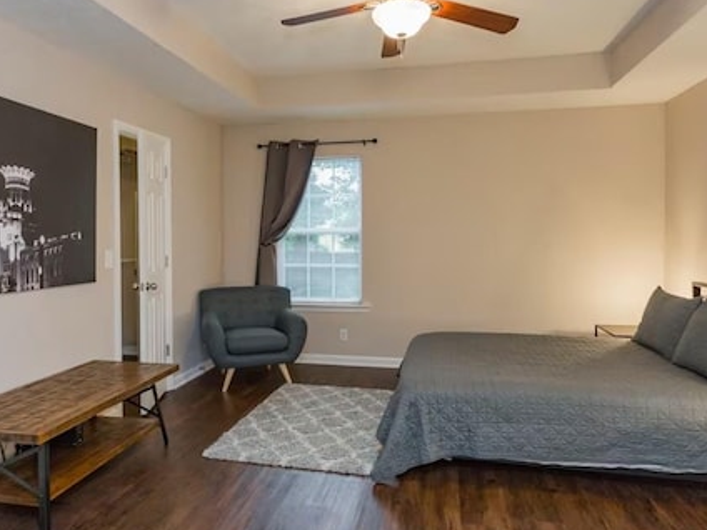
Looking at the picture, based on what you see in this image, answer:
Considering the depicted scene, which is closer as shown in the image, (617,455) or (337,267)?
(617,455)

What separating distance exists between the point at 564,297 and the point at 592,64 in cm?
202

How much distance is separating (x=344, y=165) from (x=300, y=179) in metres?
0.46

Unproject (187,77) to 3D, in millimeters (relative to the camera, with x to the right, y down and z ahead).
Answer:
(-1176, -1330, 3882)

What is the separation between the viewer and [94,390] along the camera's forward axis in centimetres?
291

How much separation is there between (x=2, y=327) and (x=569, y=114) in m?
4.64

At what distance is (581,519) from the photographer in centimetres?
265

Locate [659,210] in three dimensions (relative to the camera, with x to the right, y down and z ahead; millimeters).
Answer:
(2651, -478, 4938)

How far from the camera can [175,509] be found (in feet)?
8.87

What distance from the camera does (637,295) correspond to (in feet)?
16.6

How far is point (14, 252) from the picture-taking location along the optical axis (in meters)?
2.92

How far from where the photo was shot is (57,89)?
321 centimetres

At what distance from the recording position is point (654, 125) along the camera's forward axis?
4.87m

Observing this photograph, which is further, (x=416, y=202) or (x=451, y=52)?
(x=416, y=202)

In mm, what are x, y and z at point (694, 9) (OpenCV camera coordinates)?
(1753, -1321, 2888)

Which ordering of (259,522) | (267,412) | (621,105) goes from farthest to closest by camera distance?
(621,105), (267,412), (259,522)

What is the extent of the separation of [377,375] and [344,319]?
695 mm

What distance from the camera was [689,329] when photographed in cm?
332

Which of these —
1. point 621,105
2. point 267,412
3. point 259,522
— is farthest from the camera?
point 621,105

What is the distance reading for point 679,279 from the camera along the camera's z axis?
468cm

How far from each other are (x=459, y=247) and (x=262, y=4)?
2.89 m

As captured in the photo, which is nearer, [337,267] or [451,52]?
[451,52]

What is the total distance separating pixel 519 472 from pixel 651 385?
827 mm
